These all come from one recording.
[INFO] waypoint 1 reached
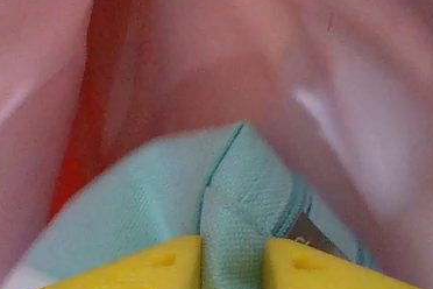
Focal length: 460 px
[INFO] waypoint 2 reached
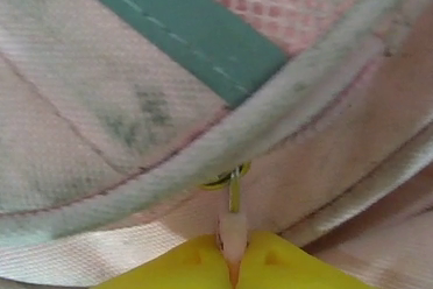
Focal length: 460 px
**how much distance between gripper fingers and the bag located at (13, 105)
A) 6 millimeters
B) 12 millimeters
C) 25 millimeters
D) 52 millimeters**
D

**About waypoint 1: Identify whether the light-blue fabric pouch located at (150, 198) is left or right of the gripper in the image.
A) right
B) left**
B

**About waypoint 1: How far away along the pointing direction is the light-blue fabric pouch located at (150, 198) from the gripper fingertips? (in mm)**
9 millimeters.

